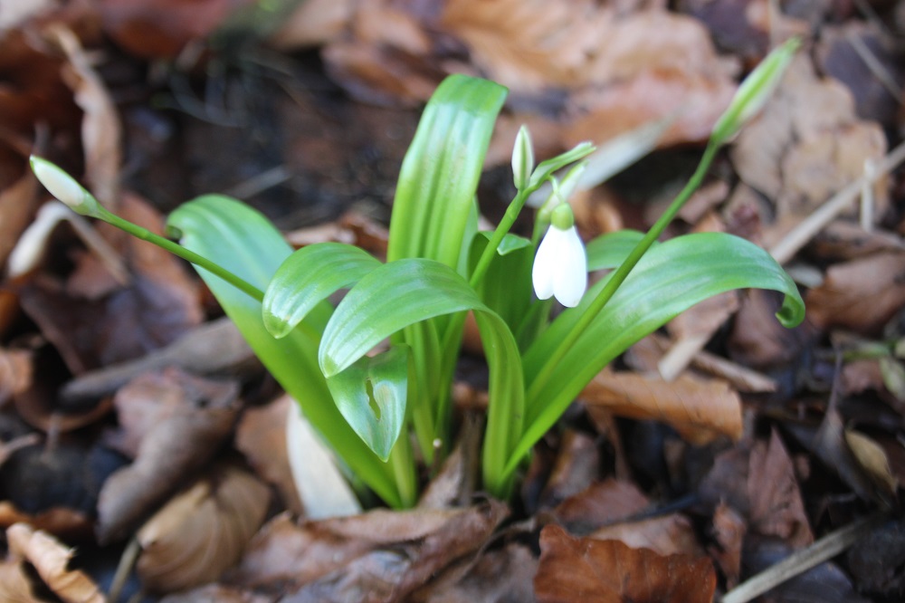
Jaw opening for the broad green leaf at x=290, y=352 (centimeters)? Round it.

2 cm

